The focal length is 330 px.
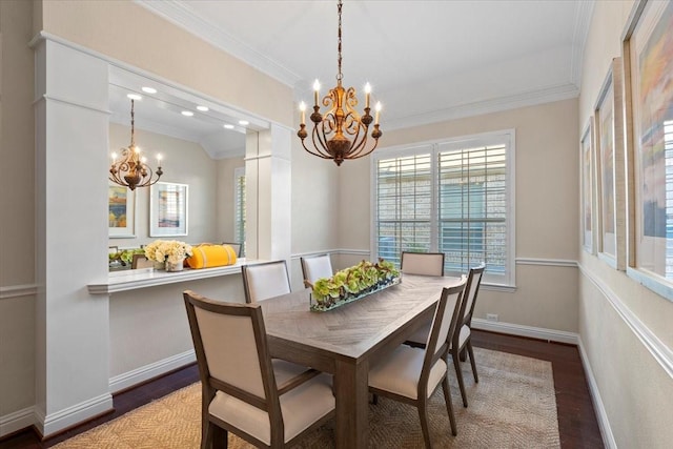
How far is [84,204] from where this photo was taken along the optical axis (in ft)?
7.33

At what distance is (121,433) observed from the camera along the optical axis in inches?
82.3

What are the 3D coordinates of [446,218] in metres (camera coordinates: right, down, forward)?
(1.44, -0.08, 4.33)

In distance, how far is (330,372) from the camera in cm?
149

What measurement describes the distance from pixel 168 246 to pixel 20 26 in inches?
69.3

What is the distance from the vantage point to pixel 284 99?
3914 mm

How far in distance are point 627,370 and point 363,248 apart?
3626 millimetres

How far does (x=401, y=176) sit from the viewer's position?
4695 mm

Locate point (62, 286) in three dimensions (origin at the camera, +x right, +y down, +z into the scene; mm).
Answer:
(-1770, 401, 2133)

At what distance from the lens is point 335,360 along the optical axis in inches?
57.2

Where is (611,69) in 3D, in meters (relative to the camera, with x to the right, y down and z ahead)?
(1.42, -0.80, 1.71)

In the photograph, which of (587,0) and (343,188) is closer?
(587,0)

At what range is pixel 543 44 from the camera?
336cm

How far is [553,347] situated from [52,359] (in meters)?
4.34

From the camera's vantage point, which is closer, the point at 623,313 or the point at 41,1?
the point at 623,313

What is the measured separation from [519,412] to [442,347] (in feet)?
3.05

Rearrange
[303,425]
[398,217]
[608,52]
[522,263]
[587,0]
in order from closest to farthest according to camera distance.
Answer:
[303,425], [608,52], [587,0], [522,263], [398,217]

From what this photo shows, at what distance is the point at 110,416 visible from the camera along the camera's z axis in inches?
89.7

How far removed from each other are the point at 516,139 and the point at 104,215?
13.7 feet

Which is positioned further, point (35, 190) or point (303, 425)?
point (35, 190)

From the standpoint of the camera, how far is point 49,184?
2.07m

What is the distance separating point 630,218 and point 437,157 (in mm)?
3159

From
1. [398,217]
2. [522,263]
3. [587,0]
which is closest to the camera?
[587,0]
